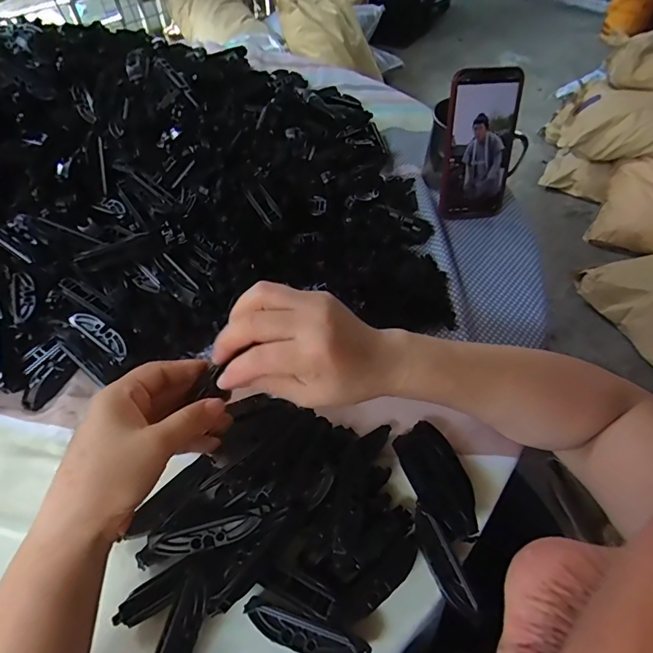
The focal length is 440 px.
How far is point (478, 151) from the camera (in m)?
0.48
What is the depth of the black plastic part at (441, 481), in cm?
33.2
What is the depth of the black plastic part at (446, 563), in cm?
30.2
